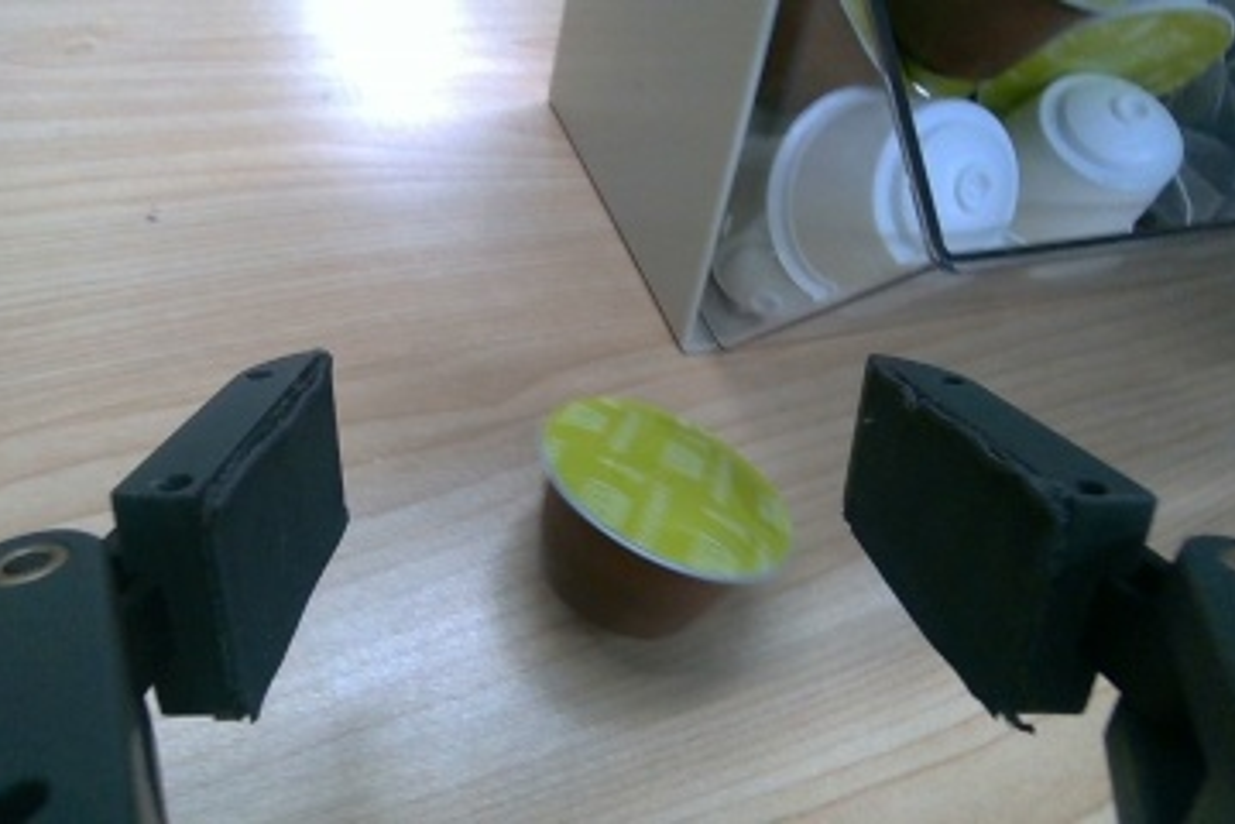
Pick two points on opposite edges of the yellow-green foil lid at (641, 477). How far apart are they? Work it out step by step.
True size ≈ 5.0 cm
Opposite edges: (544, 429), (786, 550)
Size in pixels = √((786 − 544)² + (550 − 429)²) = 271 px
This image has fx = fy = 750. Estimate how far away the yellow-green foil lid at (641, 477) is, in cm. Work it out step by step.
Distance from the camera = focal length × true size ÷ size in pixels = 750 × 5.0 ÷ 271 = 13.8 cm
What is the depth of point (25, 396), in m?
0.17
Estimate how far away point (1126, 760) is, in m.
0.07
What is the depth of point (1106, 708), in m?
0.17
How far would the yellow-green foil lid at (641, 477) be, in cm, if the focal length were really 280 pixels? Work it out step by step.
Distance from the camera = focal length × true size ÷ size in pixels = 280 × 5.0 ÷ 271 = 5.2 cm
